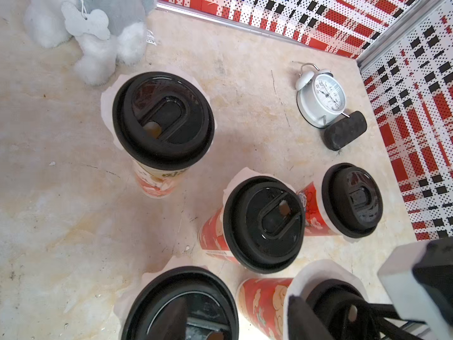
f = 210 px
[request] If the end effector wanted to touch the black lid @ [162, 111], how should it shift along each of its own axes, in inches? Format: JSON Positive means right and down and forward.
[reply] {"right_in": -2.5, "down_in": -2.3, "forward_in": 5.2}
